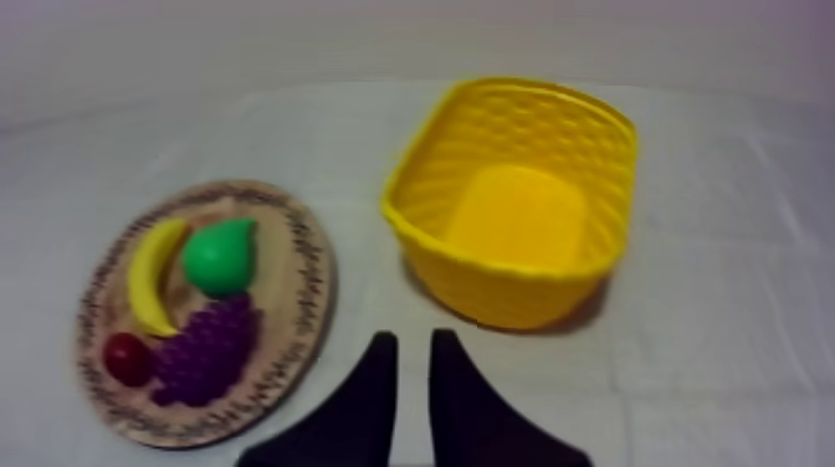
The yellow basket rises 11.2 cm from the table.
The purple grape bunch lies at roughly 34.6 cm from the camera.
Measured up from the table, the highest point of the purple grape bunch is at 5.3 cm.
